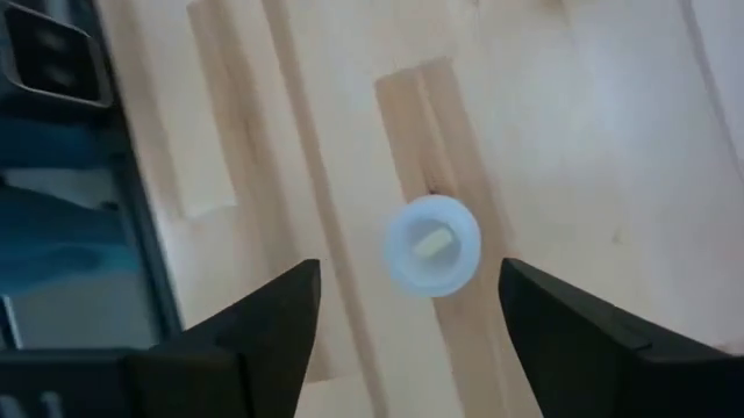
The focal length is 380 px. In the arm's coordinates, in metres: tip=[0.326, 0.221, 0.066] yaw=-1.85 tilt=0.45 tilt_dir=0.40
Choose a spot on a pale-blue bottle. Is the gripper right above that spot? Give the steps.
Pale-blue bottle: at (433, 245)
Where the gripper would land: (421, 268)
Offset right in the picture ≈ 0.004 m
Offset up in the picture ≈ 0.007 m
Picture right, in the arm's axes = (cos(yaw), sin(yaw)) = (cos(-1.85), sin(-1.85)) = (-0.276, -0.961)
Picture up, in the arm's axes = (-sin(yaw), cos(yaw)) = (0.961, -0.276)
Move = offset right × picture right + offset up × picture up = 0.004 × (-0.276, -0.961) + 0.007 × (0.961, -0.276) = (0.006, -0.006) m
Goal = tip + move = (0.326, 0.221) + (0.006, -0.006) = (0.332, 0.215) m
Distance to move = √(0.006² + (-0.006)²) = 0.008 m
Lined up (within 0.02 m)? 0.008 < 0.02, so yes
